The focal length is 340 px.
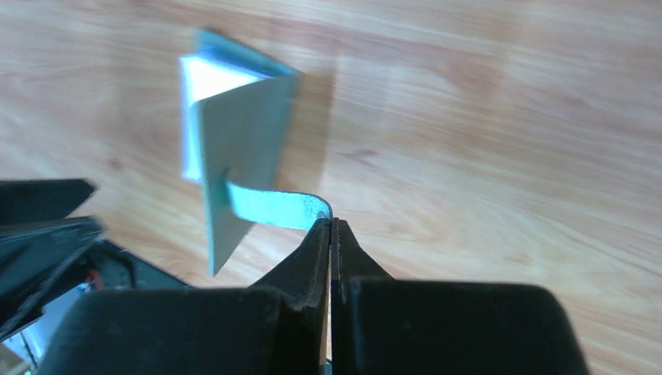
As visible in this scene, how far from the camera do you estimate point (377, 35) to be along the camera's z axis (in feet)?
0.59

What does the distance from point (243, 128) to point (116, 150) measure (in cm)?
21.7

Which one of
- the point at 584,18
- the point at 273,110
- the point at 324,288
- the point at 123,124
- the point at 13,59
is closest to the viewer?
the point at 324,288

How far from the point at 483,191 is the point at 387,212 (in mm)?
59

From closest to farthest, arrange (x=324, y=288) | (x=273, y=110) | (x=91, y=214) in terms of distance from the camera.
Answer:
(x=324, y=288), (x=273, y=110), (x=91, y=214)

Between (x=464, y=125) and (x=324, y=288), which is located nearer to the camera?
(x=324, y=288)

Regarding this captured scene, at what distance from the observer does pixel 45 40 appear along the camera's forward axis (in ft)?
0.99

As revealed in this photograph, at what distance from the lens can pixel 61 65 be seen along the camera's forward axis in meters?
0.31

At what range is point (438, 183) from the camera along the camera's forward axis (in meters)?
0.20

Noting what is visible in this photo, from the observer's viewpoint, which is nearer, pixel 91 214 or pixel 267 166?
pixel 267 166

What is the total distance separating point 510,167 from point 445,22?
8.0 cm

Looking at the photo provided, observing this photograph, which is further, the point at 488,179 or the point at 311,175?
the point at 311,175

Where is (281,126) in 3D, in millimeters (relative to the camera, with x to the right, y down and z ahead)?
(-32, -40, 223)

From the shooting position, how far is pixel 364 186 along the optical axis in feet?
0.72

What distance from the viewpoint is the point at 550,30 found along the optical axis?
14.7cm

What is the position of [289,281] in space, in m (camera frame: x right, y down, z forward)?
(-0.010, 0.022, 0.080)

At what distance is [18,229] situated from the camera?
0.18 m

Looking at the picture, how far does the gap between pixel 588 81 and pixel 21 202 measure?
13.07 inches

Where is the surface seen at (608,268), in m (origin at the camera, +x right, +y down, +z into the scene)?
(0.144, 0.042, 0.176)

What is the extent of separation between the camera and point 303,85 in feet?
0.69

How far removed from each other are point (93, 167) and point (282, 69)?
0.878 feet

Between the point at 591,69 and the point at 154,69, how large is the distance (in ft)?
0.91

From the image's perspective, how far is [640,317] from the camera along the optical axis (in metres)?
0.18
